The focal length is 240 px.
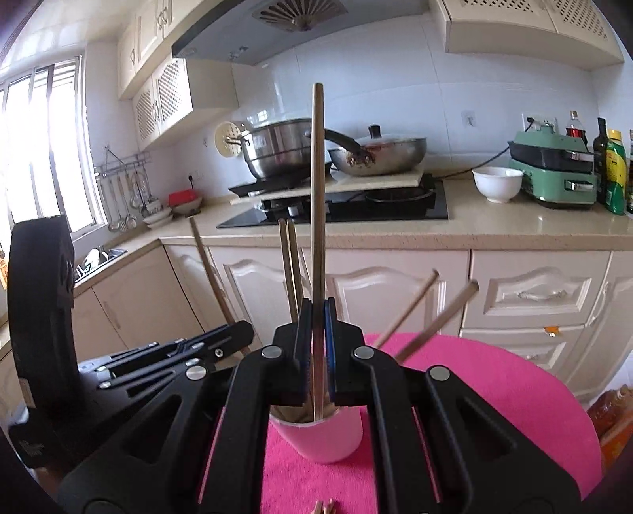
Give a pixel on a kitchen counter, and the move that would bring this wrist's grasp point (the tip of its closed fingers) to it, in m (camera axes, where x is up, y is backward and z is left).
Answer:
[475, 225], offset (0.073, -0.301, -0.324)

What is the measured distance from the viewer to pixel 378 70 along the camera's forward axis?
0.799m

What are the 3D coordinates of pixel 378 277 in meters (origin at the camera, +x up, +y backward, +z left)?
(-0.080, -0.553, -0.138)

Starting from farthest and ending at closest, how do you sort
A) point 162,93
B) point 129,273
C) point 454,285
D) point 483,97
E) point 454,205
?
1. point 162,93
2. point 129,273
3. point 483,97
4. point 454,205
5. point 454,285

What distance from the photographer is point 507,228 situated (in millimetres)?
383

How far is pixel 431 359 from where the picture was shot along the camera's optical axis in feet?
0.906

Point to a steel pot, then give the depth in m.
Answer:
(277,150), 0.769 m

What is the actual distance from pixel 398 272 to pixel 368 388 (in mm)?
486

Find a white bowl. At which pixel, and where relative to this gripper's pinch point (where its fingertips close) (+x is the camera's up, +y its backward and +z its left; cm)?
(497, 184), offset (18.4, -34.6, -44.4)

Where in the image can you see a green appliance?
(554,174)

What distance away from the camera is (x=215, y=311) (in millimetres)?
1022

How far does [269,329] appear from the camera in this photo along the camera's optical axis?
2.877 ft

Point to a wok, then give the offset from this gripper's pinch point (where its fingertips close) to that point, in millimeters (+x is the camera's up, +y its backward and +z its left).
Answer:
[380, 154], offset (269, -466, -161)

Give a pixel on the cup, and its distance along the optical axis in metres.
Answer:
(321, 439), 0.149 metres

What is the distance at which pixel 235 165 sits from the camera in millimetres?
1344

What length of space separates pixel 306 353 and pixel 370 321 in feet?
1.925

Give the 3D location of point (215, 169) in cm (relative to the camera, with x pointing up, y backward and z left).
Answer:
(48.5, -143.2, 67.1)

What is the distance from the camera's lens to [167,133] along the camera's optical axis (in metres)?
1.141

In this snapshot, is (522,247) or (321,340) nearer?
(321,340)

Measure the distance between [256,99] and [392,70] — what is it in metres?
0.706

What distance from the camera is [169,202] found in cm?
139.1

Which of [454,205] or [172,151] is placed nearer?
[454,205]

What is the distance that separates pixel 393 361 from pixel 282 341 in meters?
0.041
